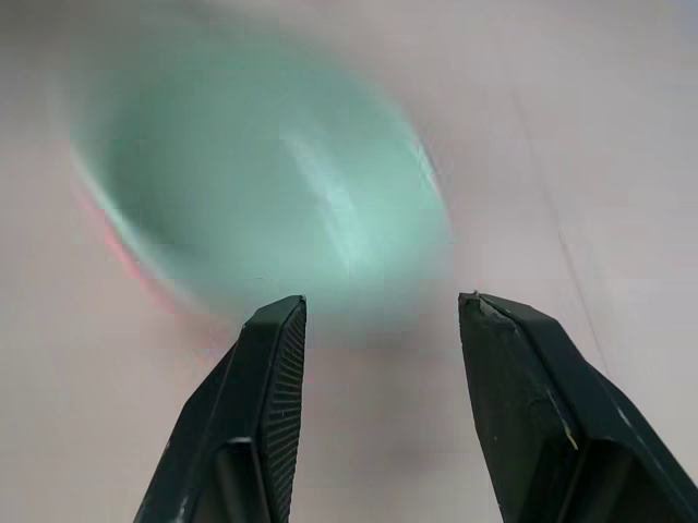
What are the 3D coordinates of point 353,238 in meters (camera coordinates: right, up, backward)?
(0.005, 0.011, -0.205)

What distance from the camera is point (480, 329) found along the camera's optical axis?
8.4 cm

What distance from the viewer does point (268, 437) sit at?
61 millimetres

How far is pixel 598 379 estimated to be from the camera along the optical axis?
63 millimetres

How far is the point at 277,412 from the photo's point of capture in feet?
0.218

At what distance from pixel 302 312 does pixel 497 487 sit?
5.0 cm

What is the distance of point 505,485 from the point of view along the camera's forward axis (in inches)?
2.83

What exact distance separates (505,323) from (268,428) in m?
0.043

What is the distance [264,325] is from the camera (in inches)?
2.97

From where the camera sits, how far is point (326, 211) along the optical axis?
0.206 meters

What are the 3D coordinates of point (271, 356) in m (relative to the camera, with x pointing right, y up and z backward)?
(-0.012, -0.015, -0.069)

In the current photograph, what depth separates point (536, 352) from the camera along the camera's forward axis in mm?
67

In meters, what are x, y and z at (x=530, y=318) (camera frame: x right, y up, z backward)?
(0.032, -0.010, -0.074)

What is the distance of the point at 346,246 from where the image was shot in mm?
202

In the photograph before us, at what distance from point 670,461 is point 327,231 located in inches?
6.27
